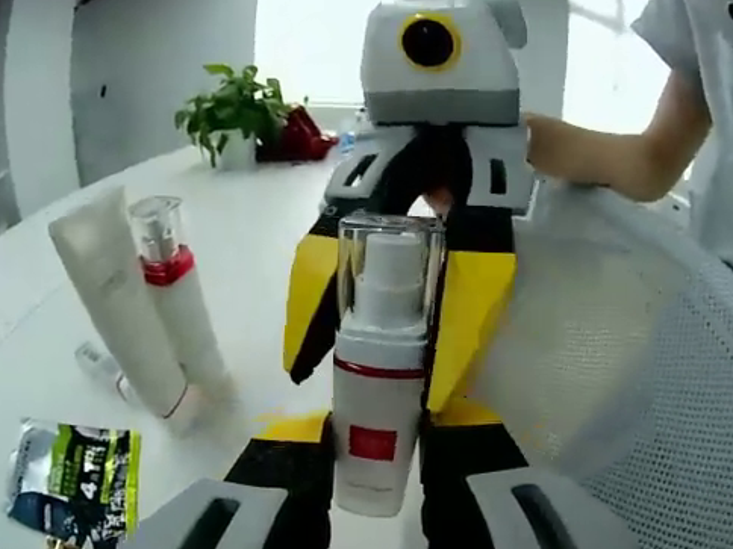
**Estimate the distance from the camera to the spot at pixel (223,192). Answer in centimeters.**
Looks like 71.4 cm.

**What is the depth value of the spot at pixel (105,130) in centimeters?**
It's roughly 211.3 cm from the lens.

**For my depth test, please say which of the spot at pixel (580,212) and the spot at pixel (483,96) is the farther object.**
It's the spot at pixel (580,212).

